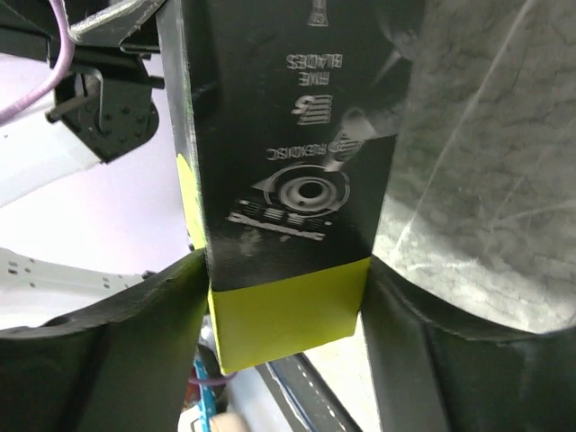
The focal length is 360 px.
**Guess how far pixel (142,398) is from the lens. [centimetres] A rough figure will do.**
~8 centimetres

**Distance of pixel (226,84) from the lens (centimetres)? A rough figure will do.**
~7 centimetres

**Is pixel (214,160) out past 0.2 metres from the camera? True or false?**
false

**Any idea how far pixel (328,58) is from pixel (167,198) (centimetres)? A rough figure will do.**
~77 centimetres

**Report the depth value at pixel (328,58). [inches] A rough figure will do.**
~3 inches

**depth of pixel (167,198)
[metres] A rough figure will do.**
~0.79 metres

